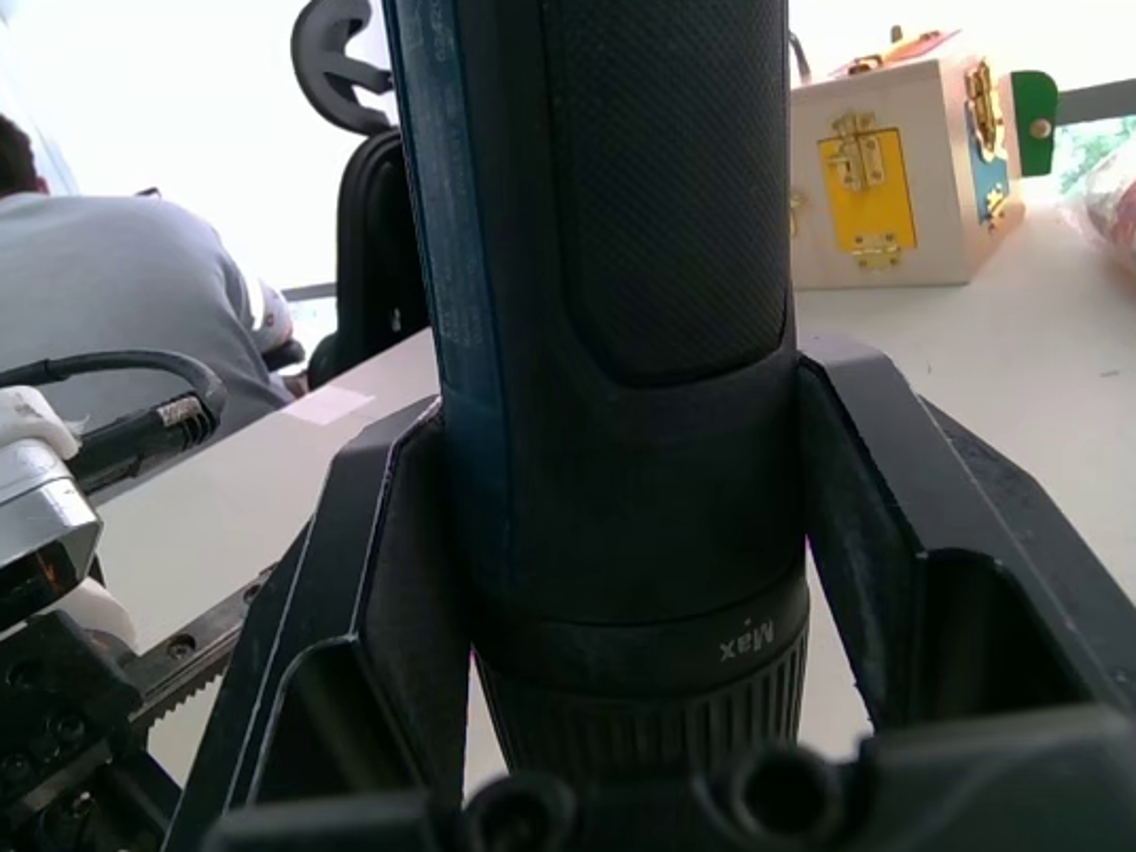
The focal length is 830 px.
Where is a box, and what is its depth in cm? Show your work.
Position in the image: (906, 176)
Endpoints: (901, 61), (909, 285)
Size in pixels = √((909 - 901)² + (285 - 61)²) = 224 px
Actual size ≈ 13.8 cm
Distance from the camera = focal length · actual size / size in pixels = 830 · 13.8 / 224 = 51.1 cm
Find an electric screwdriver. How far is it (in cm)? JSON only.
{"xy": [586, 18], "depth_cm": 6.2}
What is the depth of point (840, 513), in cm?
7.2
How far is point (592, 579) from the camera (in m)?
0.078
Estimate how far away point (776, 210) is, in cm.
7.4
